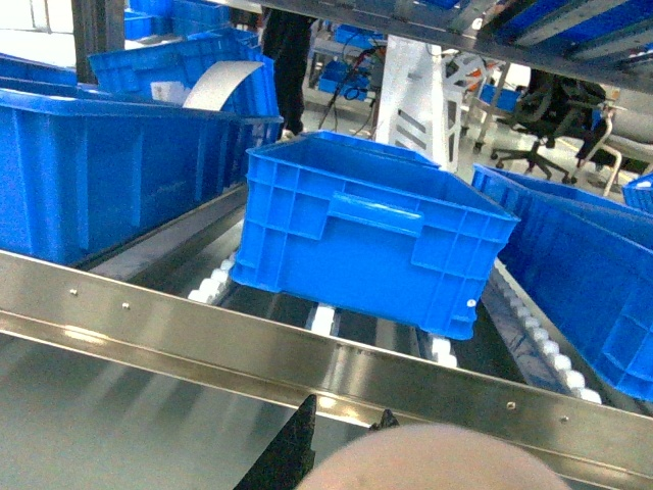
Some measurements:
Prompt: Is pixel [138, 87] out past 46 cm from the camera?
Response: Yes

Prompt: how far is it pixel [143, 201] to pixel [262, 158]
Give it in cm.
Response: About 21.2 cm.

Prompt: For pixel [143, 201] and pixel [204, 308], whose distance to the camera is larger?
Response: Farther: pixel [143, 201]

